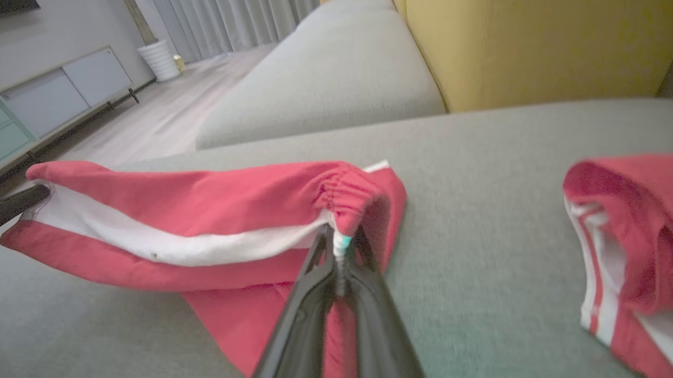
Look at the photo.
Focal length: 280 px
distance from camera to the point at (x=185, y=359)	17.1 cm
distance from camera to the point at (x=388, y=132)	35.4 cm
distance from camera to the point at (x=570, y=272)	16.2 cm
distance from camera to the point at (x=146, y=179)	19.3 cm
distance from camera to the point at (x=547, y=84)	42.1 cm
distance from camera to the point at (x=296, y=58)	80.8 cm
